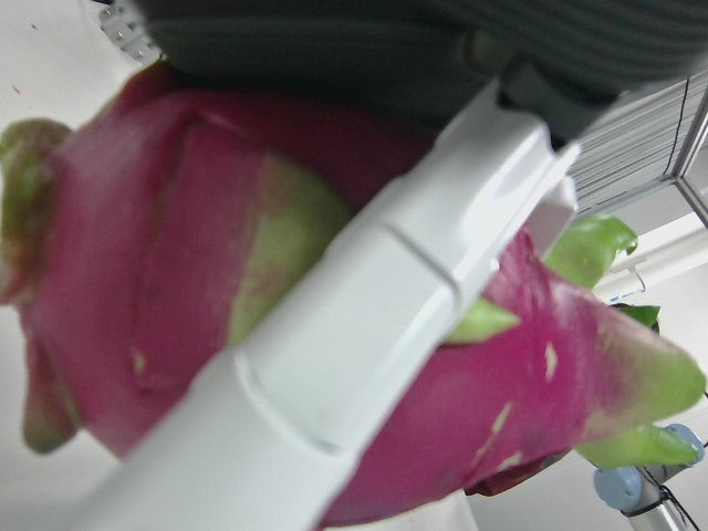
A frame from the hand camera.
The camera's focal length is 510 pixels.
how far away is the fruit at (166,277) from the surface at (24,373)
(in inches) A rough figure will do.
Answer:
11 inches.
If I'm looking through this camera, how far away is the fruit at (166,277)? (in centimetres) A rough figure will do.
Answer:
9 centimetres.
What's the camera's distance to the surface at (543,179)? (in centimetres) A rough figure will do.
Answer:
8 centimetres.
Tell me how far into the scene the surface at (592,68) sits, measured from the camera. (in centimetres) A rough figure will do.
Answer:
7 centimetres.
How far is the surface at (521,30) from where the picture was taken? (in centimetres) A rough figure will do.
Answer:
7 centimetres.
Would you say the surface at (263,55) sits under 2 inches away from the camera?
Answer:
Nope.
